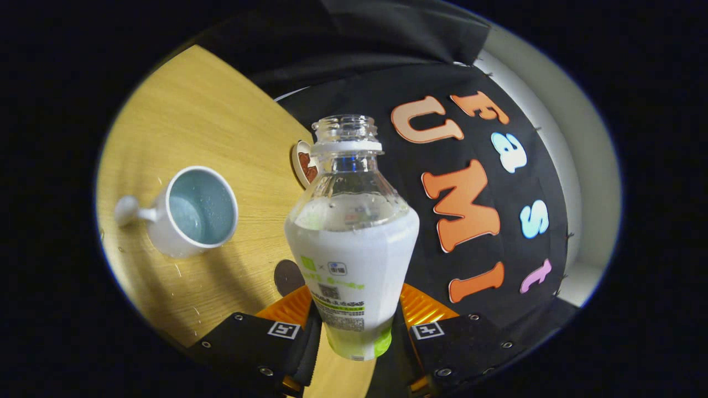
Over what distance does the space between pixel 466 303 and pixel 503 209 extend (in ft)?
1.715

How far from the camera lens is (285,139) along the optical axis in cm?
52.3

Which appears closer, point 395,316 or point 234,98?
point 395,316

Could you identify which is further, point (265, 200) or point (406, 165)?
point (406, 165)

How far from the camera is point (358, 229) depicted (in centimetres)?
6.6

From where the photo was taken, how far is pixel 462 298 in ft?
2.006

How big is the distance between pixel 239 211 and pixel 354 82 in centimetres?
95.2

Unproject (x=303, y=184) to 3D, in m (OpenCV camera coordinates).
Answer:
(-0.166, -0.076, 0.528)

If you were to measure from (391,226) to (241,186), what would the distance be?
1.153ft

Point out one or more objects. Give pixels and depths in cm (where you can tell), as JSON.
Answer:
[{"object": "wooden table", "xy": [210, 116]}, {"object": "uncapped bottle", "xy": [351, 243], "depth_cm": 6.4}]

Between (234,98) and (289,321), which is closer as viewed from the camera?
(289,321)

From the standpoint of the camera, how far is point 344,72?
719 mm

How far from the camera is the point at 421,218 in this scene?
26.22 inches

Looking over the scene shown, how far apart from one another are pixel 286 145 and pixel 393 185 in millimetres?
428

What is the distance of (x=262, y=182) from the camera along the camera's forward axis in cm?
38.1

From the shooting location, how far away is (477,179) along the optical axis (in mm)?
639

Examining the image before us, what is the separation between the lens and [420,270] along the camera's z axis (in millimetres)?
654

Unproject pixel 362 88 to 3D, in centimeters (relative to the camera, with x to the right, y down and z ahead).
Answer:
(1.7, -71.9, 76.8)
